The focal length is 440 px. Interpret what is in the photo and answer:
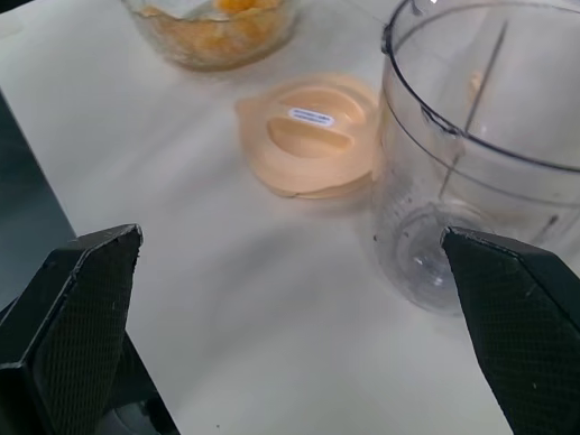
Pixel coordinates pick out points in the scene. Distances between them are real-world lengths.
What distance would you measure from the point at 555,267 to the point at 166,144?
0.369 m

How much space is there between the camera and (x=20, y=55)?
490 millimetres

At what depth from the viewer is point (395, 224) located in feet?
0.813

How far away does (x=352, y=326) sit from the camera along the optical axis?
0.301 metres

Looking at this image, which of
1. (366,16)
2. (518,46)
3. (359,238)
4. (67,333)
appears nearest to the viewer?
(67,333)

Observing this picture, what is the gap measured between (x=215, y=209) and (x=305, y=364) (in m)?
0.143

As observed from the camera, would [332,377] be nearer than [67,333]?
No

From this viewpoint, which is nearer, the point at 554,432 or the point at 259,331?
the point at 554,432

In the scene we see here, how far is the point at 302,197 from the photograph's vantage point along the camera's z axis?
14.15 inches

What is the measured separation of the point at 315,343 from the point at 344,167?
13.8 cm

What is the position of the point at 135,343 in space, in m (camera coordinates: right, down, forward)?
(-0.106, 0.087, 0.297)

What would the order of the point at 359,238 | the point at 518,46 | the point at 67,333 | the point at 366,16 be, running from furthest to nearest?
the point at 366,16
the point at 359,238
the point at 518,46
the point at 67,333

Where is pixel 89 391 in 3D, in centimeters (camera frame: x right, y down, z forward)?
(-3.2, 2.8, 6.8)

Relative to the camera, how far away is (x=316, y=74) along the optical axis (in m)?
0.412

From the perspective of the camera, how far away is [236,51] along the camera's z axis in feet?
1.430

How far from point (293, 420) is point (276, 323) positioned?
0.205 ft

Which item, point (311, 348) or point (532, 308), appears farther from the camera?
point (311, 348)

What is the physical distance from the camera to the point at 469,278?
9.0 cm

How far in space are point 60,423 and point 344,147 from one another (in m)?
0.327

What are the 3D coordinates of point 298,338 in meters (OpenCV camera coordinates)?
(0.006, 0.080, 0.297)

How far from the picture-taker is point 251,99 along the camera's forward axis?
39.7 centimetres

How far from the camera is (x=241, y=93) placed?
1.422 ft
